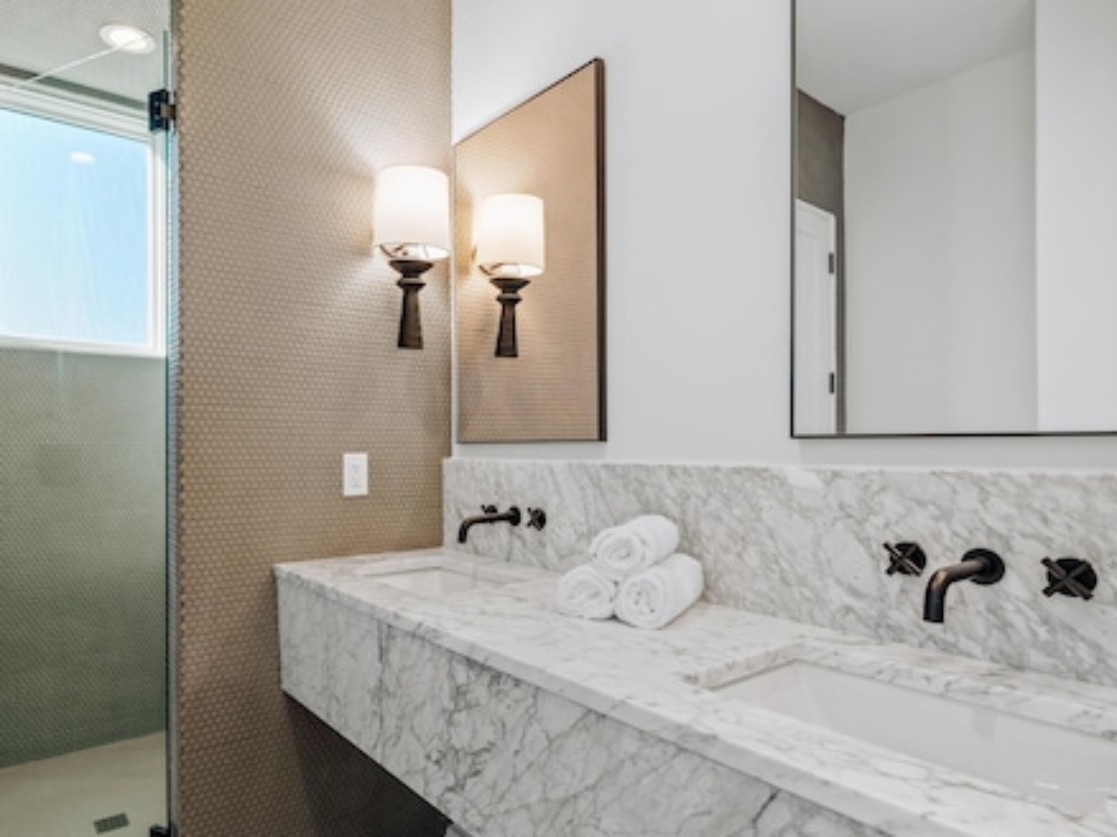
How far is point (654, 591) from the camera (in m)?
1.294
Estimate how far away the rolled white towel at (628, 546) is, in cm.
137.3
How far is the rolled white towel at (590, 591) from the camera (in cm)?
134.5
